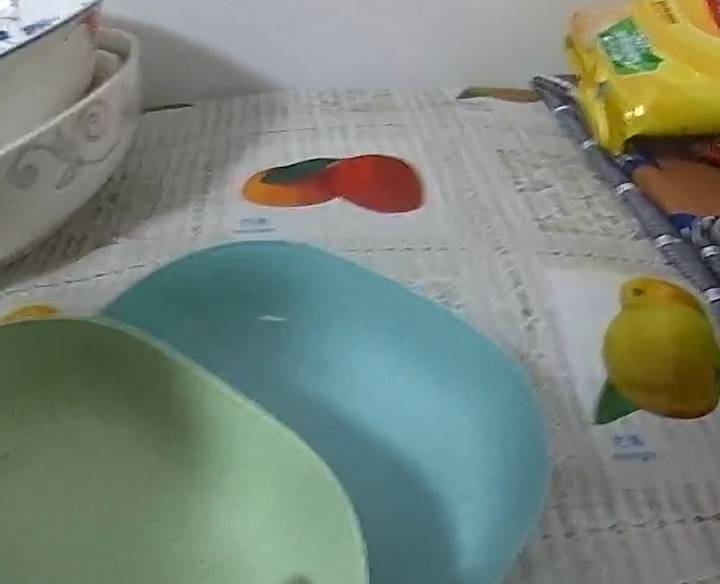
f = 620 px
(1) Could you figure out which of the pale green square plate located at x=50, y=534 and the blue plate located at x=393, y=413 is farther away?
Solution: the blue plate
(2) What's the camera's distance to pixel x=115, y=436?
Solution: 6.0 in
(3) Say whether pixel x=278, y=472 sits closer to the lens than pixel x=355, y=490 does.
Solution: yes
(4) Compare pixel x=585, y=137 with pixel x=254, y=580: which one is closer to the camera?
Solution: pixel x=254, y=580
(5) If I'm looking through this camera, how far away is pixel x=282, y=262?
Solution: 8.0 in
